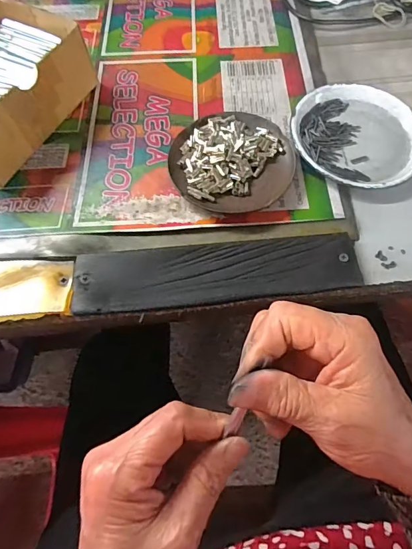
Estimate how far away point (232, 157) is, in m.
0.36
